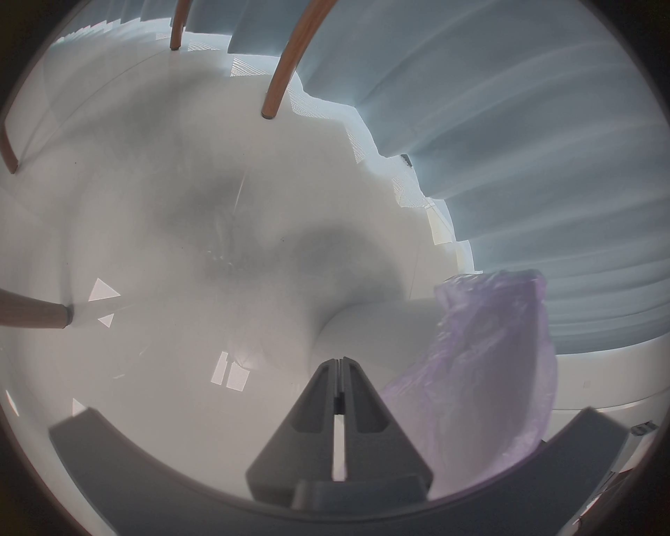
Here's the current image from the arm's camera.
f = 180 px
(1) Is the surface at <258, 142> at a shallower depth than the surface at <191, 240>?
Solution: no
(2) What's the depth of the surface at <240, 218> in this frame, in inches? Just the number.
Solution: 8.5
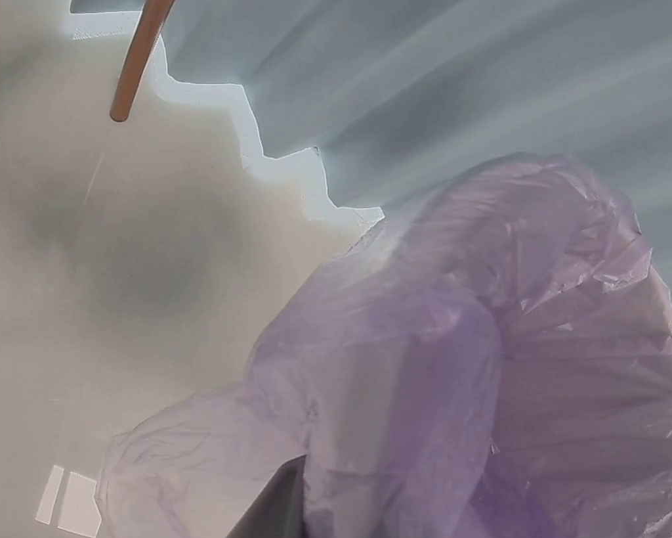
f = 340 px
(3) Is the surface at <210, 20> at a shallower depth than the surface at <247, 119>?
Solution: yes
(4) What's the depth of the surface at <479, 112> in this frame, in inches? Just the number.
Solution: 17.0
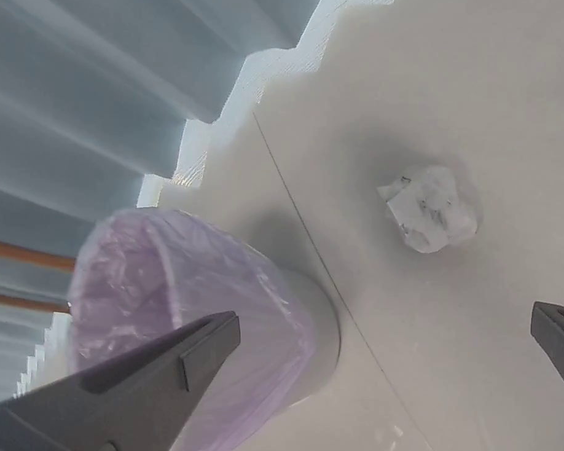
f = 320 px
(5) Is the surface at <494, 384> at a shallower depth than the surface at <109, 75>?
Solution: yes
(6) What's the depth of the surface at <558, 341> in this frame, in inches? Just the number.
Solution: 2.6
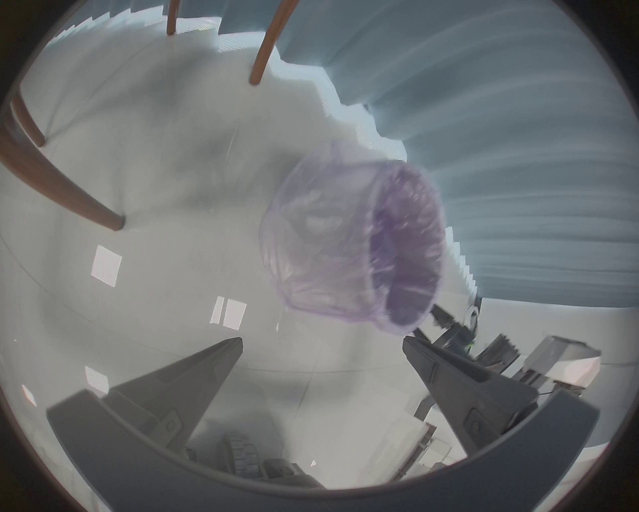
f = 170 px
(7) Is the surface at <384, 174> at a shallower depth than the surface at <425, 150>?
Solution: yes
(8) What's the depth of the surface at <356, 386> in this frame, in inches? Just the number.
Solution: 19.7
